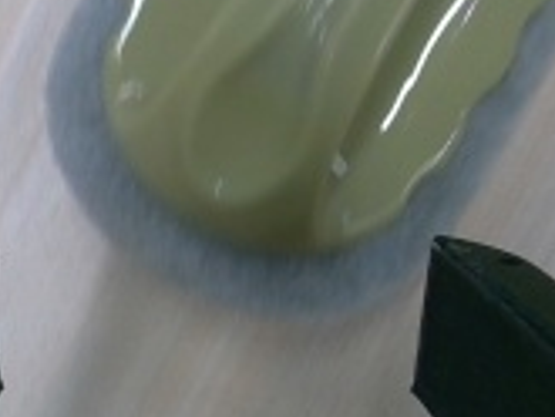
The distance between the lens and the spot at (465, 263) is 9.7 cm.
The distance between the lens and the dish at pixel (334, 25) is 10.8 cm.
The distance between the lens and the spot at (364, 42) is 11.2 cm.
